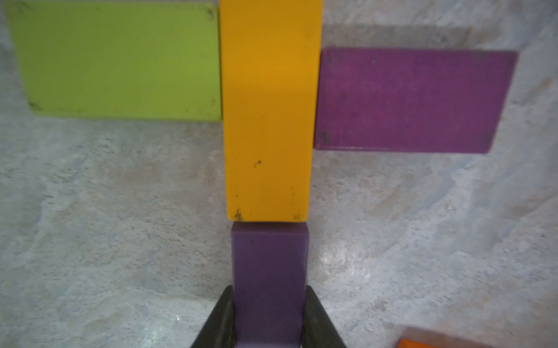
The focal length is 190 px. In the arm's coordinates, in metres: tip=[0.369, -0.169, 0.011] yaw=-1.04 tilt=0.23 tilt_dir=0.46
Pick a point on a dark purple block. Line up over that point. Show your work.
Dark purple block: at (268, 265)
Where the gripper would land: (271, 293)
Gap right in the image ≈ -0.002 m
Gap up in the image ≈ 0.027 m
Image right, in the arm's axes = (cos(yaw), sin(yaw)) = (cos(-1.04), sin(-1.04)) = (0.506, -0.862)
Image up, in the arm's axes = (-sin(yaw), cos(yaw)) = (0.862, 0.506)
Move = gap right · image right + gap up · image up = -0.002 · (0.506, -0.862) + 0.027 · (0.862, 0.506) = (0.022, 0.015) m
New position = tip + move = (0.369, -0.169) + (0.022, 0.015) = (0.391, -0.154) m
Distance to move = √(0.022² + 0.015²) = 0.027 m
Lined up already (within 0.02 m)? 0.027 ≥ 0.02, so no
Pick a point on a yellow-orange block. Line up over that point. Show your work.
Yellow-orange block: at (266, 114)
Where the gripper would land: (271, 293)
Gap right in the image ≈ -0.002 m
Gap up in the image ≈ 0.076 m
Image right, in the arm's axes = (cos(yaw), sin(yaw)) = (cos(-1.04), sin(-1.04)) = (0.506, -0.862)
Image up, in the arm's axes = (-sin(yaw), cos(yaw)) = (0.862, 0.506)
Move = gap right · image right + gap up · image up = -0.002 · (0.506, -0.862) + 0.076 · (0.862, 0.506) = (0.065, 0.040) m
New position = tip + move = (0.369, -0.169) + (0.065, 0.040) = (0.434, -0.129) m
Distance to move = √(0.065² + 0.040²) = 0.076 m
Lined up already (within 0.02 m)? 0.076 ≥ 0.02, so no
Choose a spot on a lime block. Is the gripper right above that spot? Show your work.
Lime block: at (121, 60)
Where the gripper would land: (271, 293)
Gap right in the image ≈ -0.044 m
Gap up in the image ≈ 0.091 m
Image right, in the arm's axes = (cos(yaw), sin(yaw)) = (cos(-1.04), sin(-1.04)) = (0.506, -0.862)
Image up, in the arm's axes = (-sin(yaw), cos(yaw)) = (0.862, 0.506)
Move = gap right · image right + gap up · image up = -0.044 · (0.506, -0.862) + 0.091 · (0.862, 0.506) = (0.056, 0.084) m
New position = tip + move = (0.369, -0.169) + (0.056, 0.084) = (0.425, -0.085) m
Distance to move = √(0.056² + 0.084²) = 0.101 m
Lined up (within 0.02 m)? 0.101 ≥ 0.02, so no
